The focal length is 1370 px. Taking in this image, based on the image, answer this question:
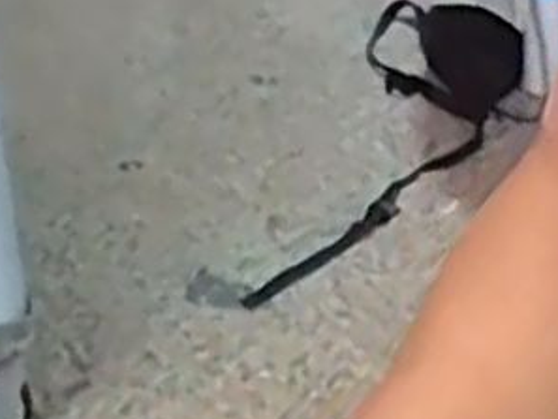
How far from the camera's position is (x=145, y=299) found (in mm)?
1629

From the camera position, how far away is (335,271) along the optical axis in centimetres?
163.4

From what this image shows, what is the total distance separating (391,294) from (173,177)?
1.247 ft

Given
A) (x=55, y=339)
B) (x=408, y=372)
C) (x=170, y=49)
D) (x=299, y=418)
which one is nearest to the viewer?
(x=408, y=372)

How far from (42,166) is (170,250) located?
0.255 metres

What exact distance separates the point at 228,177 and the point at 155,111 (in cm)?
17.2

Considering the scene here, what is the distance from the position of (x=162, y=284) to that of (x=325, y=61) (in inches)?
21.29

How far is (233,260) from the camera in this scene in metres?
1.681

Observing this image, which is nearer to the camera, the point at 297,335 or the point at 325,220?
the point at 297,335

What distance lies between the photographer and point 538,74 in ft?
6.109

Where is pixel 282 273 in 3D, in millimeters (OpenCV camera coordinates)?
(5, 76, 1653)

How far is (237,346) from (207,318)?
0.064m

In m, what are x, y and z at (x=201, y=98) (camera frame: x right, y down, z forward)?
(-0.108, -0.157, 1.944)

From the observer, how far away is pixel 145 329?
158.4cm

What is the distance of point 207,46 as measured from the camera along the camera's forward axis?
204.8 centimetres

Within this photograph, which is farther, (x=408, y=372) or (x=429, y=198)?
(x=429, y=198)

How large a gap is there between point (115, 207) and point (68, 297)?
0.568ft

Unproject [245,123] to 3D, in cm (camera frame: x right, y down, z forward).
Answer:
(-4.6, -11.9, 190.0)

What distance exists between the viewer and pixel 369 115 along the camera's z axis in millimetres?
1904

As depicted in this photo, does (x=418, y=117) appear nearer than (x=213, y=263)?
No

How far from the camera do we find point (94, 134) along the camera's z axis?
1886 millimetres

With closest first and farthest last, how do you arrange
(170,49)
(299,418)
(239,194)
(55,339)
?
(299,418) < (55,339) < (239,194) < (170,49)

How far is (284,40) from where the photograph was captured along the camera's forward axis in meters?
2.069
